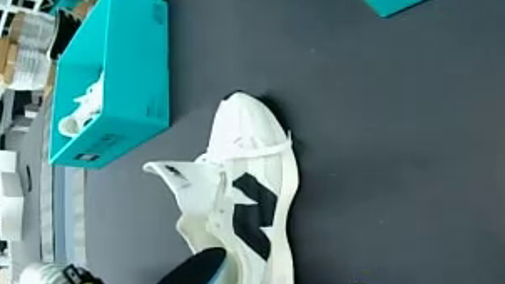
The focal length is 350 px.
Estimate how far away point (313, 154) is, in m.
0.41
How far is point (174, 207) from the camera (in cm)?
61.2
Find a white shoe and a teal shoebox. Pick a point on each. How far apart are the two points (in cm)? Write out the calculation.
White shoe: at (233, 194), depth ~ 38.8 cm
Teal shoebox: at (119, 45), depth ~ 60.3 cm
Difference across the image ~ 32.5 cm
Depth difference = 60.3 - 38.8 = 21.5 cm
Distance = sqrt(difference across the image**2 + depth difference**2) = sqrt(32.5**2 + 21.5**2) = 39.0 cm
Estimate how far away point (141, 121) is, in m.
0.61
